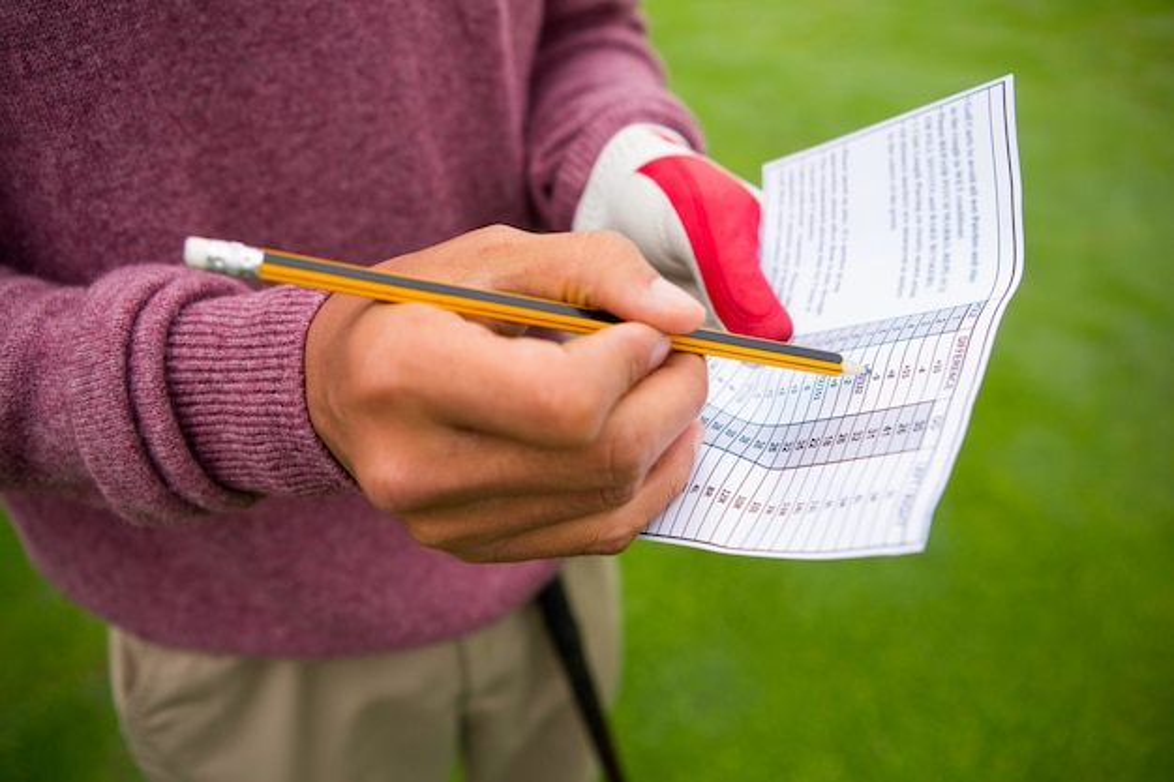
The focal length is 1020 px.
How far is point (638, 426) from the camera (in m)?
0.26
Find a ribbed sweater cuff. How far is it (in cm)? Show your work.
Pixel: (250, 392)
Endpoints: (222, 297), (282, 494)
Apparent size = √((282 - 222)² + (494 - 297)²) = 206 px
True size ≈ 5.9 cm
Distance from the camera = focal length × true size / apparent size = 1020 × 5.9 / 206 = 29.2 cm
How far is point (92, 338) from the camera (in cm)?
28.5
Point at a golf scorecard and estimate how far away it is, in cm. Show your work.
Pixel: (880, 302)
Endpoints: (767, 554), (981, 85)
Apparent size = √((981 - 767)² + (554 - 85)²) = 516 px
True size ≈ 15.9 cm
Distance from the camera = focal length × true size / apparent size = 1020 × 15.9 / 516 = 31.4 cm
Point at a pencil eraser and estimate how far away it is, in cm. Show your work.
Pixel: (222, 255)
Endpoints: (184, 250), (259, 263)
Apparent size = √((259 - 184)² + (263 - 250)²) = 76 px
True size ≈ 1.8 cm
Distance from the camera = focal length × true size / apparent size = 1020 × 1.8 / 76 = 24.2 cm
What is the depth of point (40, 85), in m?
0.31
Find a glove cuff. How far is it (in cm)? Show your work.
Pixel: (621, 167)
Endpoints: (572, 229), (662, 126)
Apparent size = √((662 - 572)² + (229 - 126)²) = 137 px
True size ≈ 5.3 cm
Distance from the camera = focal length × true size / apparent size = 1020 × 5.3 / 137 = 39.5 cm
